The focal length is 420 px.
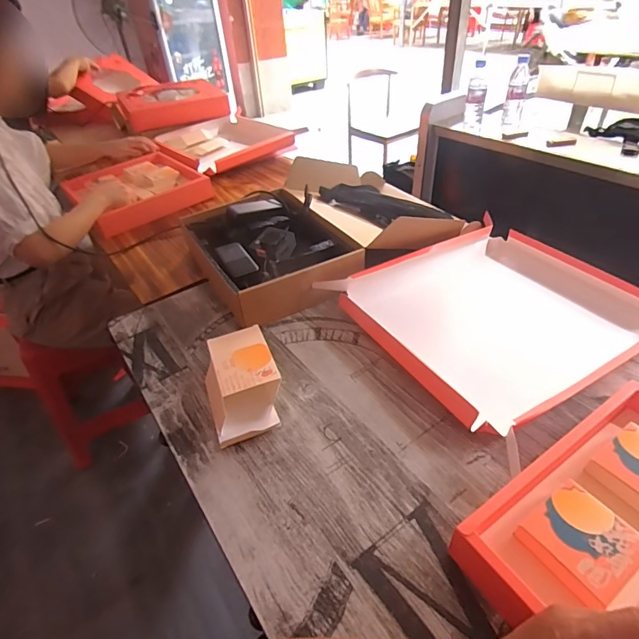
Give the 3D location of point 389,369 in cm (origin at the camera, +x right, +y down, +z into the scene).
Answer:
(10.9, 7.8, 65.2)

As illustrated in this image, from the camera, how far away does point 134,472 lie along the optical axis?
54.01 inches

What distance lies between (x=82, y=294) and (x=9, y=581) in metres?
0.873

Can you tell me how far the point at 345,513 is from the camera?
0.484 metres

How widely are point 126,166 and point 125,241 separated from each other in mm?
391

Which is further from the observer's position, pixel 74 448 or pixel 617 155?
pixel 74 448

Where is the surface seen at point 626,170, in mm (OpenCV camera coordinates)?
(735, -357, 1001)

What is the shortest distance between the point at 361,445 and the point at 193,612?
36.63 inches

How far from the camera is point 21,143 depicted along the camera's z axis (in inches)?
46.39

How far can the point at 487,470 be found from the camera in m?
0.513

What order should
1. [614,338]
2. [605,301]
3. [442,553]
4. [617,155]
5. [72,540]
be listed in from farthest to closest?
[72,540]
[617,155]
[605,301]
[614,338]
[442,553]

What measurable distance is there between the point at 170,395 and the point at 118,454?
0.954m

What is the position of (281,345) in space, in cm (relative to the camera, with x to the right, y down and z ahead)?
(-6.4, 4.5, 71.4)

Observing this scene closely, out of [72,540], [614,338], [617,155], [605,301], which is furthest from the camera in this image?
[72,540]

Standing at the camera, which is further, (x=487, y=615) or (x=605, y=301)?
(x=605, y=301)

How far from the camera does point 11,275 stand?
1.068 m

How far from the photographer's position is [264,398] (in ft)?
1.933

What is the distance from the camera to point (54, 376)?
1.301 m

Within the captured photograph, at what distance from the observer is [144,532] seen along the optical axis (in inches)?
48.30

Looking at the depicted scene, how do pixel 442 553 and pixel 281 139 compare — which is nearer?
pixel 442 553

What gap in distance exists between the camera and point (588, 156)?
1.099 m

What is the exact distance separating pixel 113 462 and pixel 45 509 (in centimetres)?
22.8

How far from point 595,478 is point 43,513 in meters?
1.521
